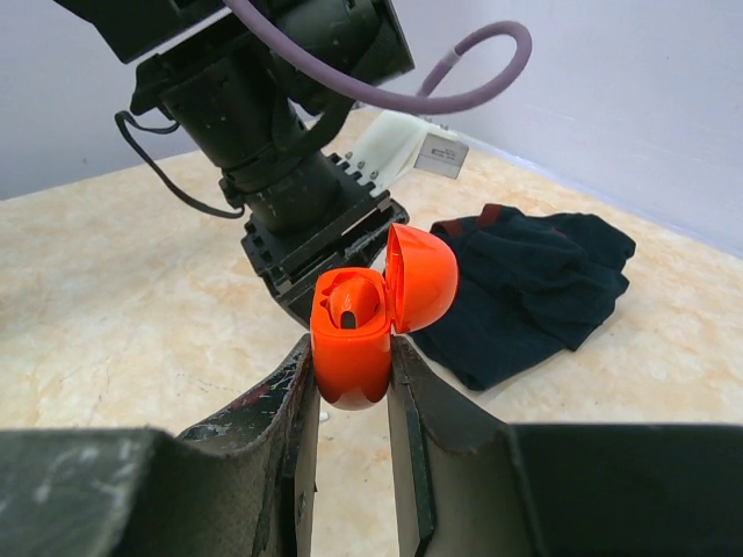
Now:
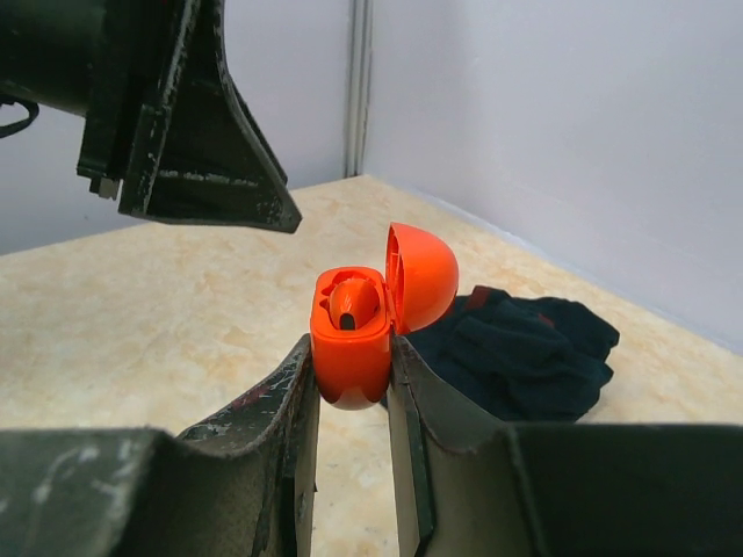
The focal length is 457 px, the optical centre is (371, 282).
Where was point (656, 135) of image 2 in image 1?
[678, 34]
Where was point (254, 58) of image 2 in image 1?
out of view
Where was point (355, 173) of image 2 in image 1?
[357, 105]
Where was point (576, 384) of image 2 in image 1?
[591, 294]
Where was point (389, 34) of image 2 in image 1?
out of view
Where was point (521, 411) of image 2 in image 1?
[535, 323]
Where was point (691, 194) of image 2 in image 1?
[714, 97]
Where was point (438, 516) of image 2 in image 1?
on the gripper
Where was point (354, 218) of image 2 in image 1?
hidden
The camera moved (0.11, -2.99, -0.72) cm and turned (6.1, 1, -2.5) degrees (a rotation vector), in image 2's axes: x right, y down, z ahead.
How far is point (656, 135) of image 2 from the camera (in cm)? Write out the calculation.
Same point in image 1: (678, 34)
Lens distortion: small
Without the rotation = (678, 34) rotated by (-6.1, -1, 2.5) degrees = (661, 108)
Shift in y = 108 - 135 = -27 px
Pixels from centre = 108 - 282 = -174 px
Depth = (focal length * move down - pixels from centre * move ahead) / shift = (457 * (-2.99) - (-174) * (-0.72)) / (-27) = (-1366.43 - 125.28) / (-27) = -1491.71 / (-27) = 55.2 cm
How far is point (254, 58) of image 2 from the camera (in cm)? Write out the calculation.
Same point in image 1: out of view, so can't triangulate
Estimated depth ≈ 76.1 cm
